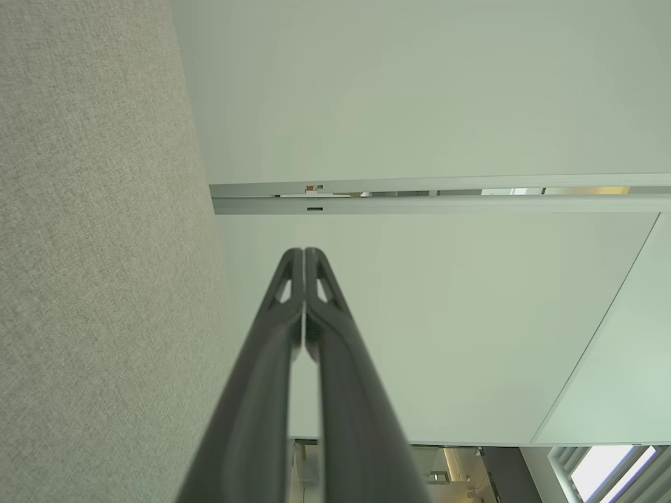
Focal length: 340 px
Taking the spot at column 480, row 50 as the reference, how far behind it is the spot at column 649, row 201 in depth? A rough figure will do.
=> 18 cm
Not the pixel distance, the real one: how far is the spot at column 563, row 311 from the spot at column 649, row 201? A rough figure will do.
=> 32 cm
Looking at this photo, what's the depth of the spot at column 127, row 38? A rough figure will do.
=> 23 cm
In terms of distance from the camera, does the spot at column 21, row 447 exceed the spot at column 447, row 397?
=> no
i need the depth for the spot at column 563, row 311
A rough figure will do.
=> 94 cm
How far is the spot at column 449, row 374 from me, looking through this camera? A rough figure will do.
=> 105 cm
